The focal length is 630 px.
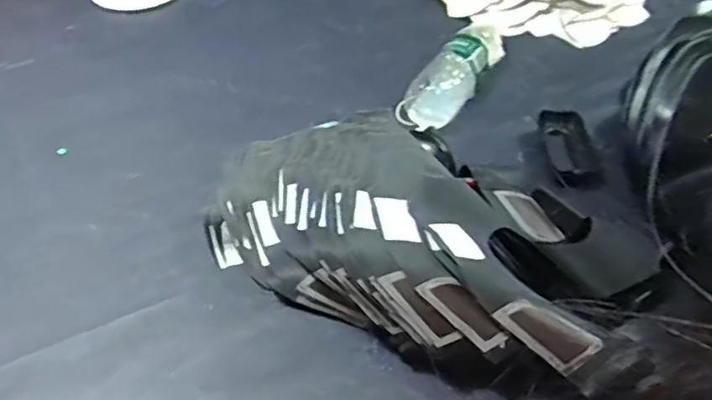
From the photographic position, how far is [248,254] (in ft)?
1.92

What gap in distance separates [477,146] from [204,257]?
33.3cm

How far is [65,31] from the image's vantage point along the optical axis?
2.884 ft

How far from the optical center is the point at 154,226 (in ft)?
2.14

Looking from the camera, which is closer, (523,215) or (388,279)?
(388,279)

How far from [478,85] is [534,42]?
0.19 metres

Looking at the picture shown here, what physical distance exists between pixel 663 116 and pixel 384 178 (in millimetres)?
297

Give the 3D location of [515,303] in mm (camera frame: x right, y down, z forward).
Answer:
(121, 79, 475)

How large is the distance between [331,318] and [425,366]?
9.4cm

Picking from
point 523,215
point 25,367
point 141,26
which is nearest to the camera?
point 25,367

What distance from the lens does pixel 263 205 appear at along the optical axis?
59.2 cm

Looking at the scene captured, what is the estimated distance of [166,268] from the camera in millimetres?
608

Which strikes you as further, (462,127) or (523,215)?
(462,127)

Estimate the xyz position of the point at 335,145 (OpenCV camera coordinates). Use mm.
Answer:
(-20, -53, 612)

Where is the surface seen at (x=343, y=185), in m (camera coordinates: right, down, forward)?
(-0.011, -0.013, 0.561)

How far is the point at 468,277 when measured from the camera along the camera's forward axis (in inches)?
18.84

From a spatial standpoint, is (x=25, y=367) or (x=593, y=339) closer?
(x=593, y=339)

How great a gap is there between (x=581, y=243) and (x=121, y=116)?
0.56 metres

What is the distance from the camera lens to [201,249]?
2.027ft

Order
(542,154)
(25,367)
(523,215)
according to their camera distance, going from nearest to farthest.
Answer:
(25,367), (523,215), (542,154)

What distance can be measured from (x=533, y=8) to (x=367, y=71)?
264mm

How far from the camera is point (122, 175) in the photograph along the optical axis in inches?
28.14

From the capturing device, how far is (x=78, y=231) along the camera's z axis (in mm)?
645
